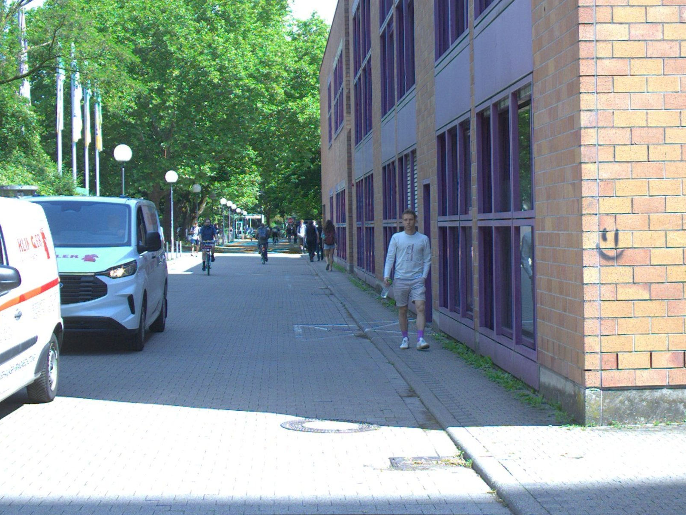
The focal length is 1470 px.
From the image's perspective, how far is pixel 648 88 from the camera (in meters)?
10.7

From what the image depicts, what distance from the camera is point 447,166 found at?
20.5 metres

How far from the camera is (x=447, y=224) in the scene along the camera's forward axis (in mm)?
20802

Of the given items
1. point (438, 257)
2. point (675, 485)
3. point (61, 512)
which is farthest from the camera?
point (438, 257)

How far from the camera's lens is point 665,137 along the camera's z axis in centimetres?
1065

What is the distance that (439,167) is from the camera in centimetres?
2173

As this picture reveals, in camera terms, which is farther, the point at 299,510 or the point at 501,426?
the point at 501,426

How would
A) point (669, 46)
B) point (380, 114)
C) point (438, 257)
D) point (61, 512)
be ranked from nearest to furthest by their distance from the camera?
point (61, 512)
point (669, 46)
point (438, 257)
point (380, 114)

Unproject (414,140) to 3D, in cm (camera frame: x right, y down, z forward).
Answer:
(126, -203, 2575)

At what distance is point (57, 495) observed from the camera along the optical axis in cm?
865

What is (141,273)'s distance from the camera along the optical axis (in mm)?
17873

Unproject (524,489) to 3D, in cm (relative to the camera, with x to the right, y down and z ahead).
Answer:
(108, 137, 874)

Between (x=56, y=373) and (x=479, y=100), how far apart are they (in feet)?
21.4

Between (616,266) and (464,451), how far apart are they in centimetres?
173

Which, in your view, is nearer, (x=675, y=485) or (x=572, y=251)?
(x=675, y=485)

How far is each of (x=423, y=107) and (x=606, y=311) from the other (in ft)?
45.1

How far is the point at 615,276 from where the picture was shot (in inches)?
423

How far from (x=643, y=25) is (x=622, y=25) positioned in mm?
152

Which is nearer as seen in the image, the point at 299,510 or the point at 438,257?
the point at 299,510

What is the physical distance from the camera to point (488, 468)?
9561mm

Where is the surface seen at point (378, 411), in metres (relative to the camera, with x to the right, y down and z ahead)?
(0.31, 1.33, 12.78)

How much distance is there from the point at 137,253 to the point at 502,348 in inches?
199

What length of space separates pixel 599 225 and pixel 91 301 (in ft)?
27.4
